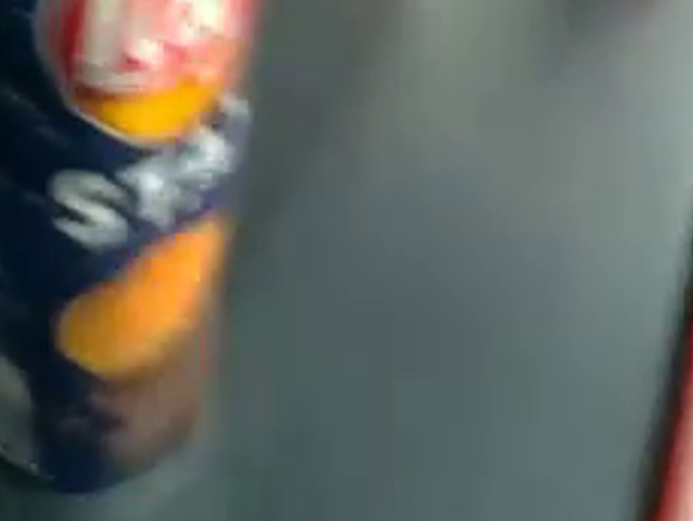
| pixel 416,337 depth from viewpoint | 13 in. |
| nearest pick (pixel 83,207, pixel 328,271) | Pixel 83,207. |
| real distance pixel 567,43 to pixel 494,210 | 4 in. |
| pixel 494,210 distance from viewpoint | 14 in. |
